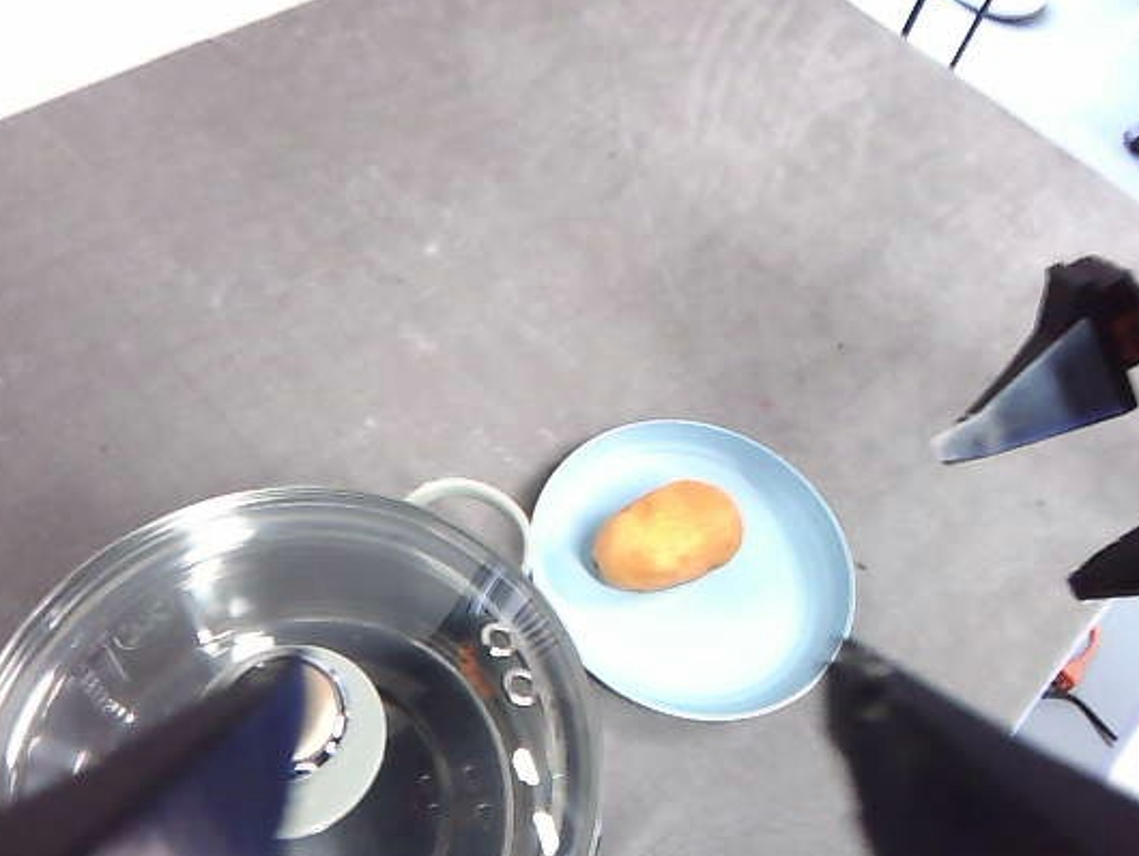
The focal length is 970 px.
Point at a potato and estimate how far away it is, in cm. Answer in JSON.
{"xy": [684, 528], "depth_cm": 56.6}
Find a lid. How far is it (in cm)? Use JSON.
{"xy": [439, 809], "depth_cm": 41.0}
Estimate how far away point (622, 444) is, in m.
0.64
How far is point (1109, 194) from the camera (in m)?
0.88
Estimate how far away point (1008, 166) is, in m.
0.88
